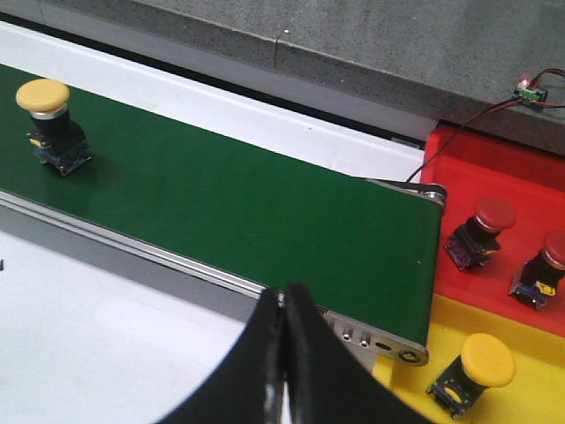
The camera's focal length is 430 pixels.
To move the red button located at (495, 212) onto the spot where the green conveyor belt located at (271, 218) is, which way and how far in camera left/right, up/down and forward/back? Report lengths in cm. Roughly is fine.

21 to the left; 1 down; 2 back

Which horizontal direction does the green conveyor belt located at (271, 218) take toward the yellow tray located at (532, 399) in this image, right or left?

right

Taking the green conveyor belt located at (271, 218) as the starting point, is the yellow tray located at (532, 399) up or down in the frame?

down

